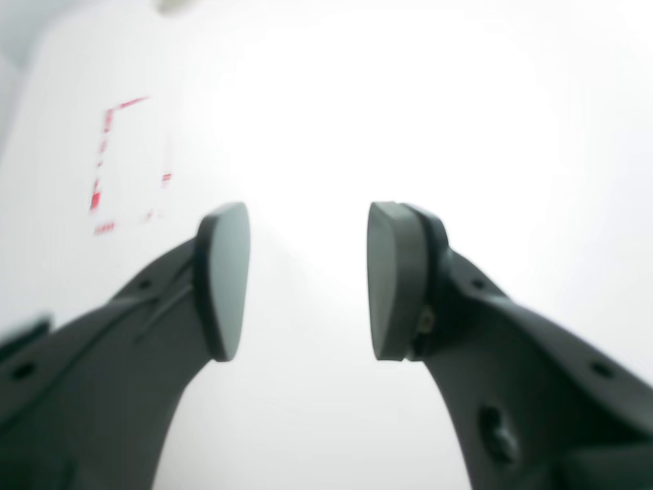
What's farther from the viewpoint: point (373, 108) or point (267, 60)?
Probably point (267, 60).

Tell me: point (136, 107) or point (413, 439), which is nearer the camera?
Closer: point (413, 439)

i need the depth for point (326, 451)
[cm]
Estimated at 18.3 cm.

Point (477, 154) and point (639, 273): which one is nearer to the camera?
That's point (639, 273).

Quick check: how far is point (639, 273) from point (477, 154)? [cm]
Around 10.5 cm, point to point.

